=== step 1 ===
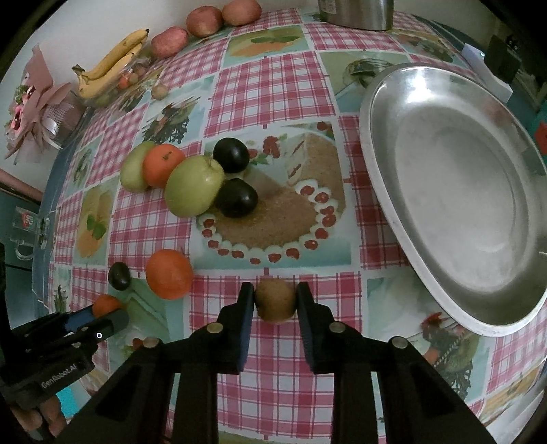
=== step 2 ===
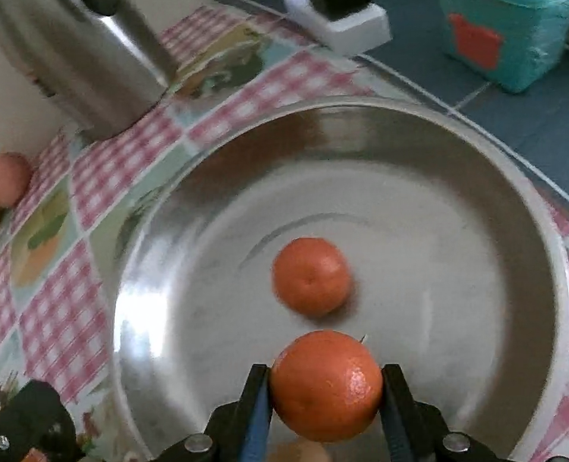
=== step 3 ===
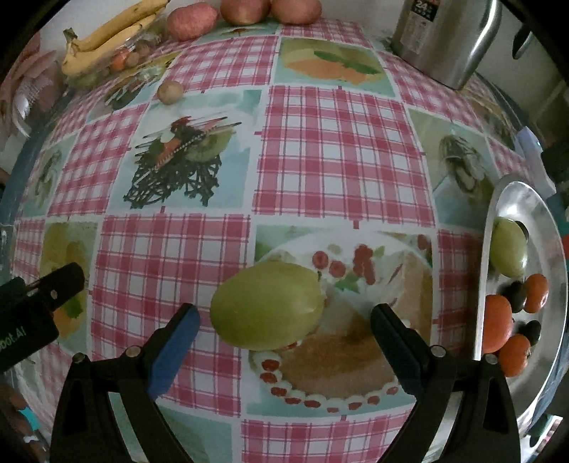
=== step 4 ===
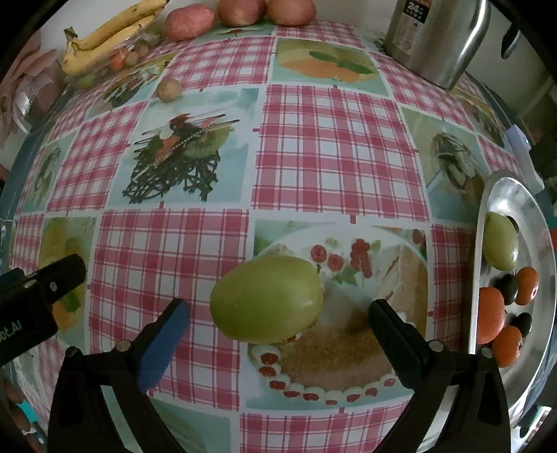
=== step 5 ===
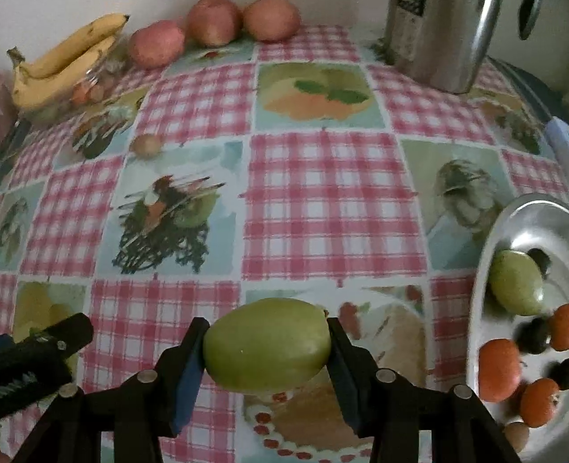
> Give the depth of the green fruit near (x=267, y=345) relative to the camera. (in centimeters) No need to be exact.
9 centimetres.
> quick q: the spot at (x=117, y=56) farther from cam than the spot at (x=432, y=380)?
Yes.
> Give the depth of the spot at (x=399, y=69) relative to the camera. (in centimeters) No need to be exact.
27 centimetres.
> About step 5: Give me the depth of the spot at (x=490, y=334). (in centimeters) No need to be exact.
14 centimetres.
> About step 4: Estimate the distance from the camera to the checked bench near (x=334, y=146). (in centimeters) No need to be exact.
14 centimetres.
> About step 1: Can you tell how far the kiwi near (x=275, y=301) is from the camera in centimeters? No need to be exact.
11 centimetres.
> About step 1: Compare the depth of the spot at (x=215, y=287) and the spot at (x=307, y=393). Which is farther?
The spot at (x=215, y=287).
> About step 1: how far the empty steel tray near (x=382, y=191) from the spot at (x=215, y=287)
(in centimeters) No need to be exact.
13 centimetres.
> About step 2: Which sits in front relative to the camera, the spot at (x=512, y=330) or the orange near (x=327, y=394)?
The orange near (x=327, y=394).
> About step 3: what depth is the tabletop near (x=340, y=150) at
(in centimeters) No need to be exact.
14 centimetres.
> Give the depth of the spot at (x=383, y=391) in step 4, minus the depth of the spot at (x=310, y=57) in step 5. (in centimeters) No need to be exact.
-18 centimetres.
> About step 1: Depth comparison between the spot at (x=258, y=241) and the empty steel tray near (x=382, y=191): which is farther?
The spot at (x=258, y=241).
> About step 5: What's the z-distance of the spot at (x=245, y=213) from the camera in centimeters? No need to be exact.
19 centimetres.
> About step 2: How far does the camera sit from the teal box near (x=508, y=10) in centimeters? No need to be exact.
15 centimetres.
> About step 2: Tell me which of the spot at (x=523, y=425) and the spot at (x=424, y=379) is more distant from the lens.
The spot at (x=424, y=379).
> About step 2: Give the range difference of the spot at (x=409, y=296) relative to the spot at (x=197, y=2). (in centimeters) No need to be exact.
-26 centimetres.
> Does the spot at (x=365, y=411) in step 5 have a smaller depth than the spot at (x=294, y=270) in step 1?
Yes.
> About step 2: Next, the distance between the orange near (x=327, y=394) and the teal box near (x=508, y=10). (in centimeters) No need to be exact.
22 centimetres.
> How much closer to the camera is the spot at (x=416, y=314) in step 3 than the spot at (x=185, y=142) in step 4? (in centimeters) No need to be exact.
3 centimetres.
